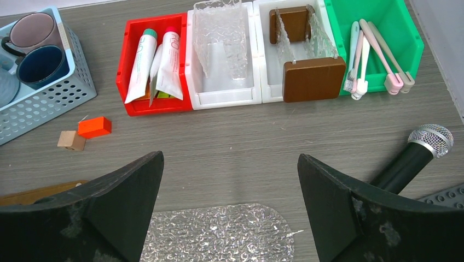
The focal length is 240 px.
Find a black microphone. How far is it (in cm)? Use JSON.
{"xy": [430, 141], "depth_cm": 32.5}
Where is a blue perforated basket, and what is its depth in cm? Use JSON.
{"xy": [39, 105], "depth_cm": 43.2}
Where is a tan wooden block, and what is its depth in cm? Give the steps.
Pixel: (71, 141)
Opposite edges: (69, 149), (75, 131)
Apparent span = √((75 - 69)² + (149 - 131)²) = 19 px
True span ≈ 3.5 cm
Depth = focal length × true span / apparent span = 240 × 3.5 / 19 = 44.2 cm
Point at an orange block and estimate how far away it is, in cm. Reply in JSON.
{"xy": [94, 127], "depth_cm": 43.1}
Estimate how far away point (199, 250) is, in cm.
35.3
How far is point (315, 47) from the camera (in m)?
0.389
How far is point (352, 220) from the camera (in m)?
0.082
